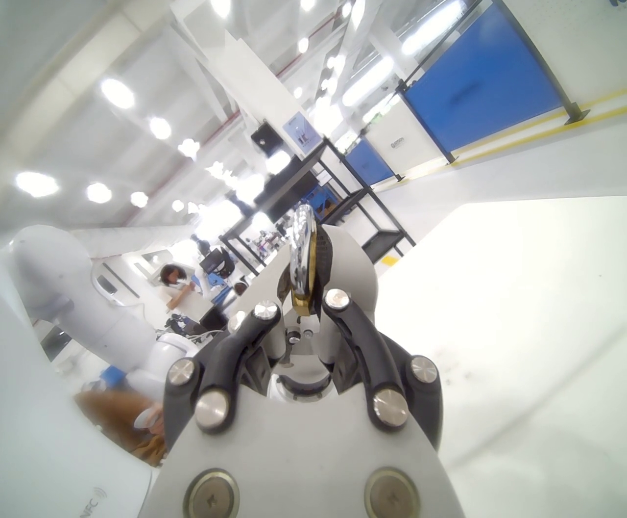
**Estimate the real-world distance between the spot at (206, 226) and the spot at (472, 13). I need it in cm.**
538cm

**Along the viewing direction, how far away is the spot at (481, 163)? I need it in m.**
2.20m

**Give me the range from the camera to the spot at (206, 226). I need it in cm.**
540cm

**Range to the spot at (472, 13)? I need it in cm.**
175cm

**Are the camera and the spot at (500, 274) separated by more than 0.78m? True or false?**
false

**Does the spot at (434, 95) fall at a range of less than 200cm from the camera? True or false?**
false

